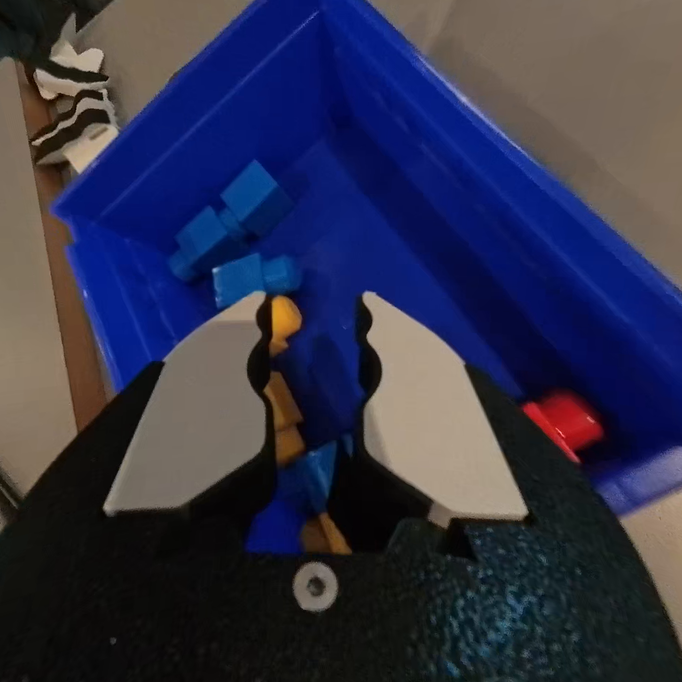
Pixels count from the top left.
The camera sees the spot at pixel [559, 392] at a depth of 202 mm.
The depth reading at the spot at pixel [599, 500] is 70 mm.
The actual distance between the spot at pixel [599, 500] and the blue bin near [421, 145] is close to 192 mm.
